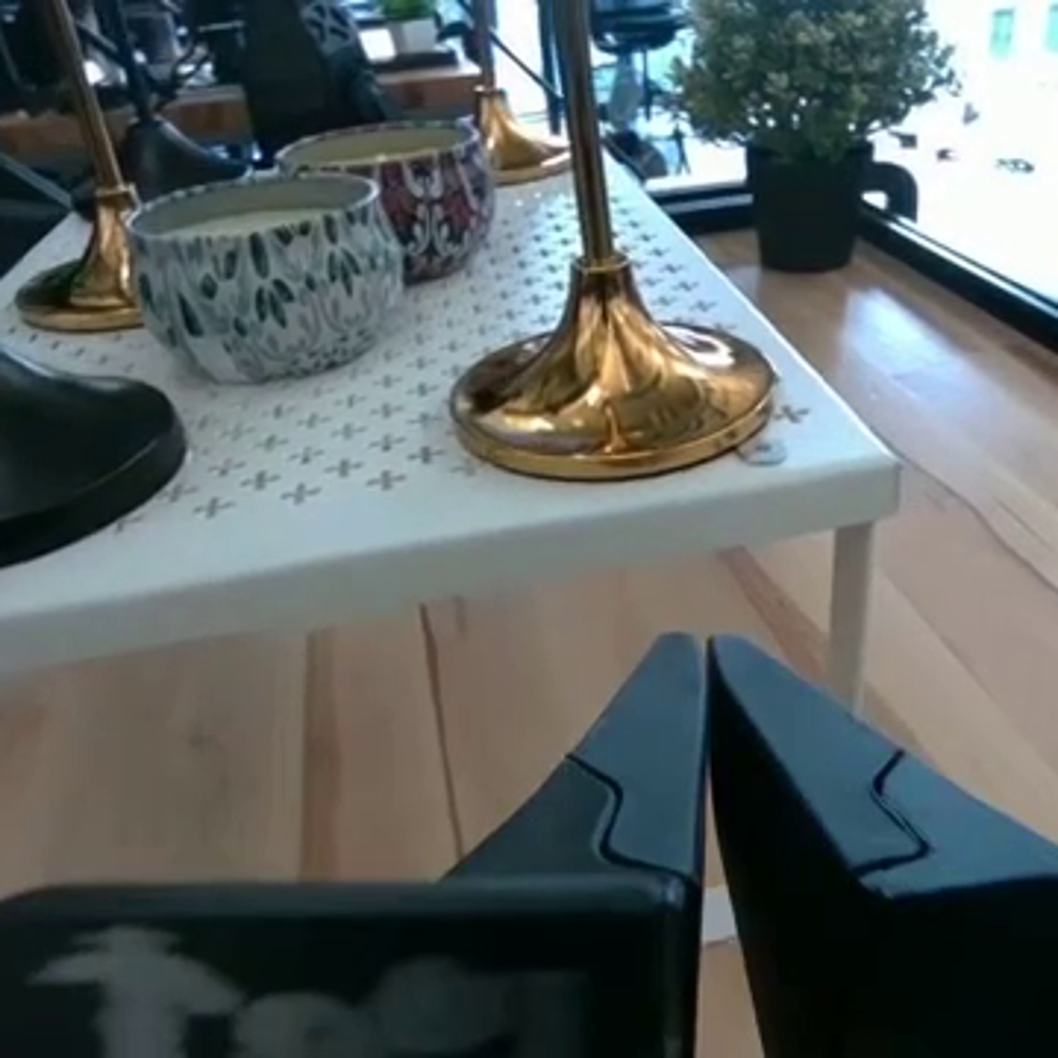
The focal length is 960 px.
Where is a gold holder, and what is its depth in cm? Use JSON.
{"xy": [77, 298], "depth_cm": 25.7}
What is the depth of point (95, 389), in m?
0.182
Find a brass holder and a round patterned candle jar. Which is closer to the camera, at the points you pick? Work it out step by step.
Brass holder: pixel (624, 395), depth ≈ 17.6 cm
Round patterned candle jar: pixel (265, 254), depth ≈ 19.6 cm
Compare the depths: 17.6 < 19.6
Closer to the camera: brass holder
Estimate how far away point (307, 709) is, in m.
0.327
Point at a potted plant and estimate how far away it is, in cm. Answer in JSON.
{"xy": [806, 72], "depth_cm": 55.6}
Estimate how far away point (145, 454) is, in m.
0.175
